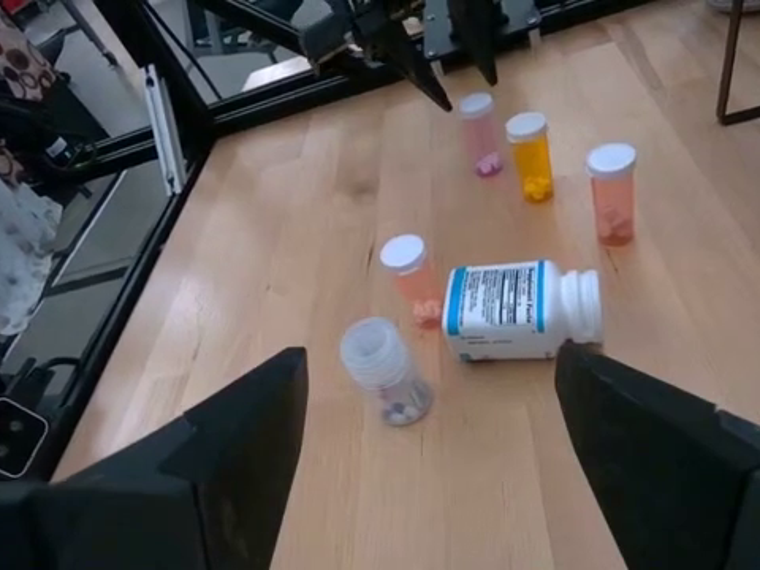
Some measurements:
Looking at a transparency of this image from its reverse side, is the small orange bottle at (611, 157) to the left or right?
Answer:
left
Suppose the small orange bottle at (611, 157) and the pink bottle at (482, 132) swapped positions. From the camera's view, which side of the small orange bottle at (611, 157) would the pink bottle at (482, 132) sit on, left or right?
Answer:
right
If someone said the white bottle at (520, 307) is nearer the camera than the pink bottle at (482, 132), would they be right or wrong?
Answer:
right
